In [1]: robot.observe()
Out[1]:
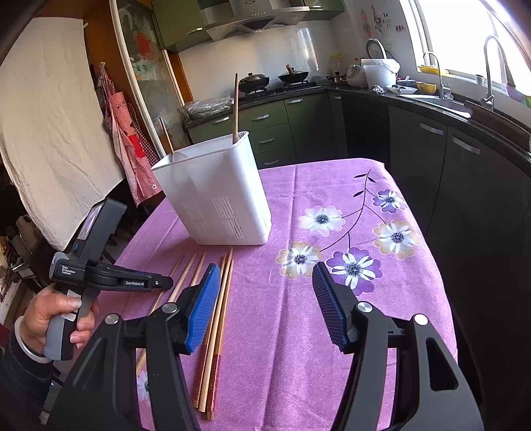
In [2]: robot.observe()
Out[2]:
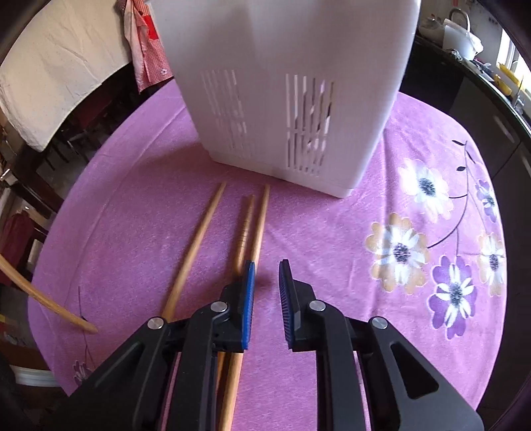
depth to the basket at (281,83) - 8.6 centimeters.
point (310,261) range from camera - 13.7 centimeters.
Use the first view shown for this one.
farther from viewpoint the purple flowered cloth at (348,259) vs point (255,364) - The purple flowered cloth at (348,259).
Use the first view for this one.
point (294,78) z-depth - 156.3 centimeters.
